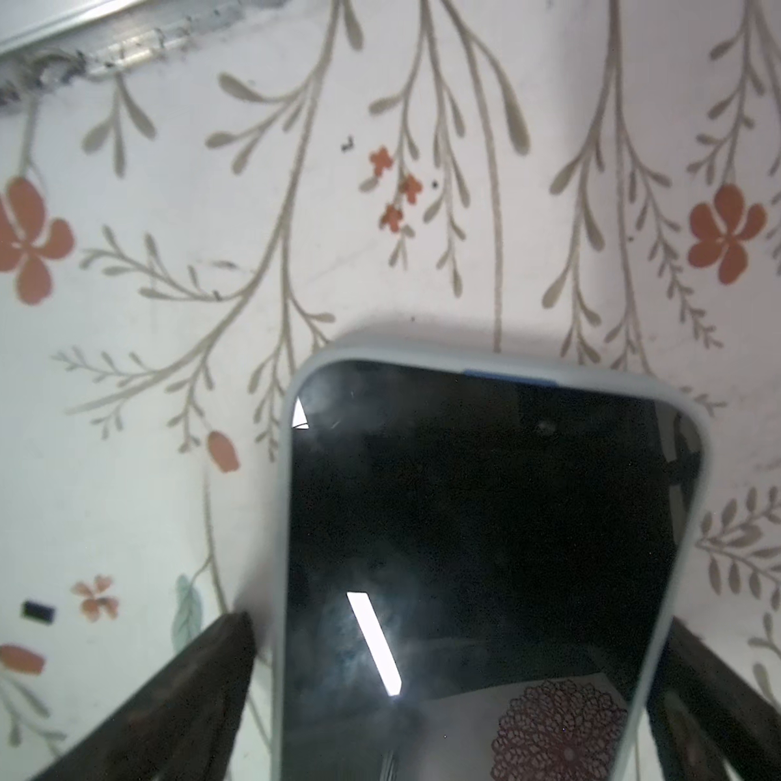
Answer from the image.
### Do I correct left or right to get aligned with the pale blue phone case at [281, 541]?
Left

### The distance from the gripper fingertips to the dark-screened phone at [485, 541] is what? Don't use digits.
Three centimetres

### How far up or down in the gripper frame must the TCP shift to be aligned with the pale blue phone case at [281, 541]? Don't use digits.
Up: three centimetres

